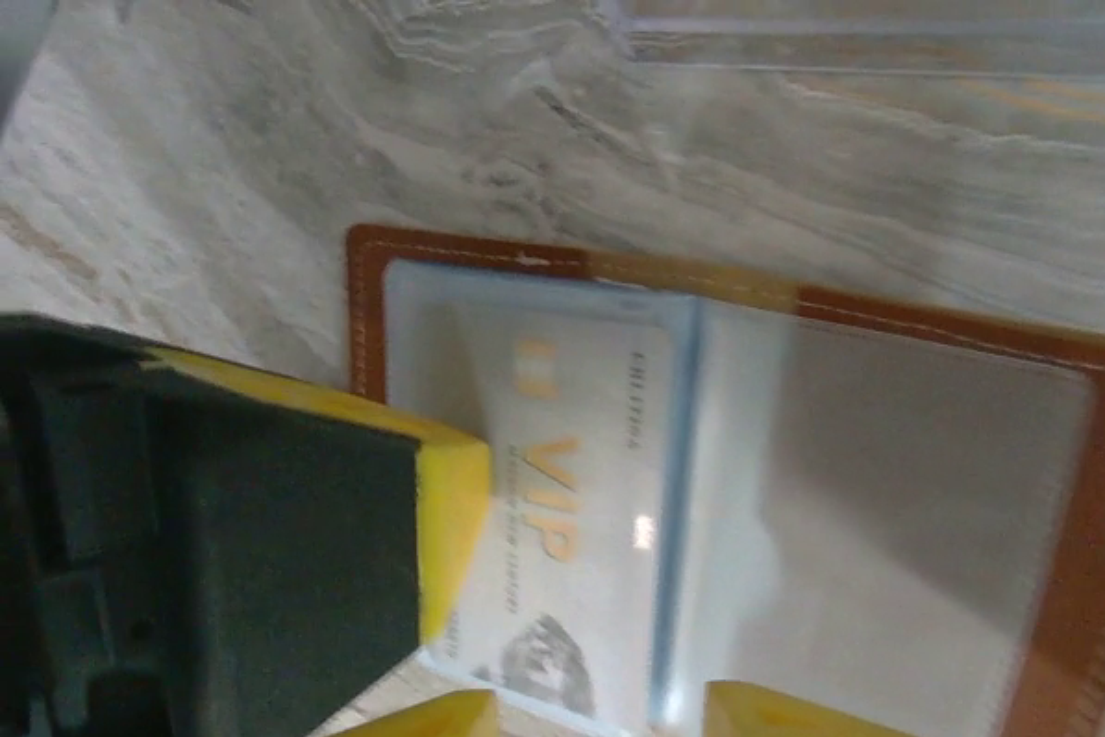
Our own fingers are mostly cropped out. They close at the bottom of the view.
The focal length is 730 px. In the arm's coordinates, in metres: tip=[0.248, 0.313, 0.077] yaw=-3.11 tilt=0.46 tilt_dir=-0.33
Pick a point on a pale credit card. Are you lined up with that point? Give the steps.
Pale credit card: at (565, 537)
Going straight down, the gripper lands at: (726, 540)
Gap right in the picture ≈ -0.031 m
Gap up in the picture ≈ 0.001 m
Picture right, in the arm's axes = (cos(yaw), sin(yaw)) = (cos(-3.11), sin(-3.11)) = (-1.000, -0.032)
Picture up, in the arm's axes = (-sin(yaw), cos(yaw)) = (0.032, -1.000)
Move = gap right × picture right + gap up × picture up = -0.031 × (-1.000, -0.032) + 0.001 × (0.032, -1.000) = (0.031, 0.000) m
Target = tip + move = (0.248, 0.313) + (0.031, 0.000) = (0.279, 0.313) m
Distance to move = √(0.031² + 0.000²) = 0.031 m
Lined up (within 0.02 m)? 0.031 ≥ 0.02, so no
